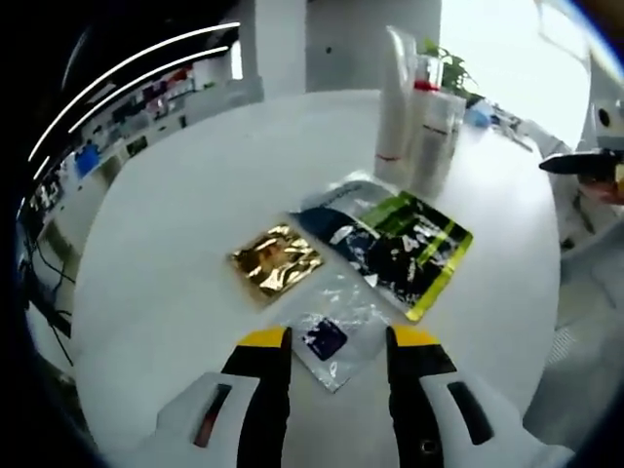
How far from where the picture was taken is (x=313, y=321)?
5.07 inches

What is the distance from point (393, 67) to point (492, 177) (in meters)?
0.28

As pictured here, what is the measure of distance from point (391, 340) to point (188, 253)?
189mm

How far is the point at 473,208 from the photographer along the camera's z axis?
214 millimetres

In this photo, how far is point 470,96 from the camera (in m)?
0.64

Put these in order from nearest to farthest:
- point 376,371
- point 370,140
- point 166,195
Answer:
1. point 376,371
2. point 166,195
3. point 370,140

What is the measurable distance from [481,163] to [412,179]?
246 mm

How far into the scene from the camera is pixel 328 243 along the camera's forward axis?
0.17m

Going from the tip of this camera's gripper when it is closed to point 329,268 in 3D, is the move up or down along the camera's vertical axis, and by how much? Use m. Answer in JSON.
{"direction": "up", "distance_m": 0.029}

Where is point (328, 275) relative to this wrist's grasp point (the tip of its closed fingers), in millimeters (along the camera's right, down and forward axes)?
(0, -24, 29)

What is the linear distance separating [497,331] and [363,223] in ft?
0.50

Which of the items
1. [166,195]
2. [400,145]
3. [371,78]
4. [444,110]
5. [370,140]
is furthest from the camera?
[371,78]

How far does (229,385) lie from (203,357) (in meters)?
0.08

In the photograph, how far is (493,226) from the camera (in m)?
0.19

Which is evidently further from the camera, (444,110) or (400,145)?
(400,145)

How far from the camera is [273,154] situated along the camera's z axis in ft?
1.00

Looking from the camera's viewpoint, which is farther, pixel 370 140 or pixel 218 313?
pixel 370 140

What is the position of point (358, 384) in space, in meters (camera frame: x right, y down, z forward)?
(0.015, 0.086, 0.100)

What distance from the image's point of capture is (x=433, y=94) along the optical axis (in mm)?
150

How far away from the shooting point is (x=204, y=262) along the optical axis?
0.16 metres

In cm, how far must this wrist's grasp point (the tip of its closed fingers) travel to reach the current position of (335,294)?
2.2

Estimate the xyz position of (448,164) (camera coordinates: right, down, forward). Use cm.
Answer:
(14.0, -9.1, 20.9)

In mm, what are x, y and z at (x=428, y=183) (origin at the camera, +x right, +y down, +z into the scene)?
(111, -65, 214)

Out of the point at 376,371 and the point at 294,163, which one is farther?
the point at 294,163

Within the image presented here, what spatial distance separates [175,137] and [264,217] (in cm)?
69.1

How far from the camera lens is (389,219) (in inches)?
7.44

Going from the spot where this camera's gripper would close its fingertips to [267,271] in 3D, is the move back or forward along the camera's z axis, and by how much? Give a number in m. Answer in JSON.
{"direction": "forward", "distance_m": 0.031}
